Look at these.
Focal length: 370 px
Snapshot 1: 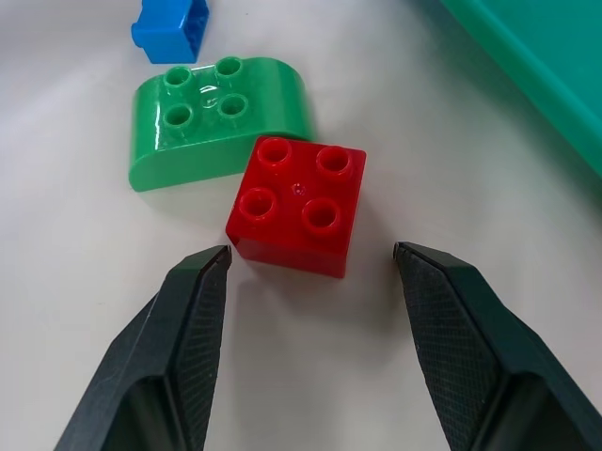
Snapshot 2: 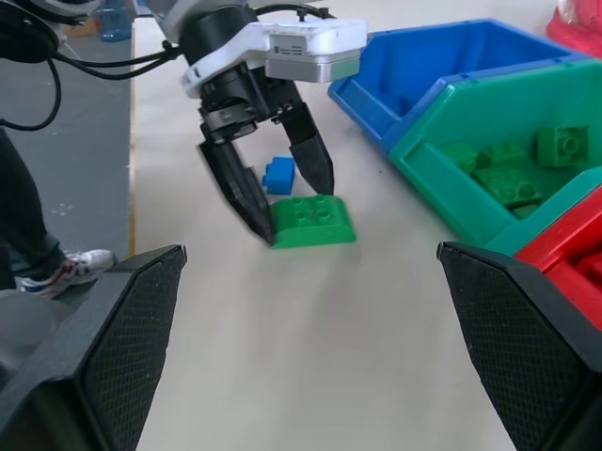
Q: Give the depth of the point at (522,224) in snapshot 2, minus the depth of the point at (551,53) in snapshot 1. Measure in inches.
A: 4.1
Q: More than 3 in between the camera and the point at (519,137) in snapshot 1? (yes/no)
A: yes
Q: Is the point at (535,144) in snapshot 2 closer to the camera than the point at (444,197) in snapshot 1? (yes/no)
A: no
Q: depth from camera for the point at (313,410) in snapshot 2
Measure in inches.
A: 7.1
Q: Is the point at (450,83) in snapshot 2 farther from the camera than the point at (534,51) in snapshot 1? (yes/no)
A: yes
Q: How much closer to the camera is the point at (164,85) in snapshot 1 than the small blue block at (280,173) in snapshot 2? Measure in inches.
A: 6.9
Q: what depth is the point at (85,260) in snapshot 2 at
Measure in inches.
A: 48.8
